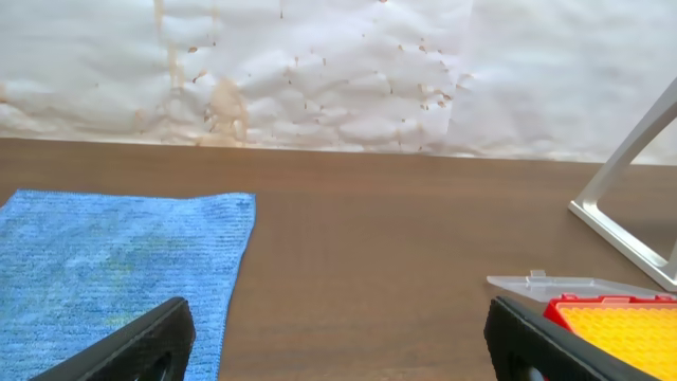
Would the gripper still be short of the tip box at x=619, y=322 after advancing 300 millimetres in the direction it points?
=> no
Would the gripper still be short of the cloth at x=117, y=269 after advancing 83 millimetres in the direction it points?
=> yes
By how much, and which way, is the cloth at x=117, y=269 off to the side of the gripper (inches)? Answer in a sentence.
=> To line the gripper up with the cloth at x=117, y=269, it needs to move 8.6 inches to the left.
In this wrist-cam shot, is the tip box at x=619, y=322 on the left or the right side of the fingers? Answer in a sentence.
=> To bring the tool in line with the tip box at x=619, y=322, nudge it right.
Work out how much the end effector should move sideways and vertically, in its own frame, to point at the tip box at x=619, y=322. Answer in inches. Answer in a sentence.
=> The alignment correction needed for the tip box at x=619, y=322 in the gripper frame is 8.0 inches to the right and 4.8 inches down.
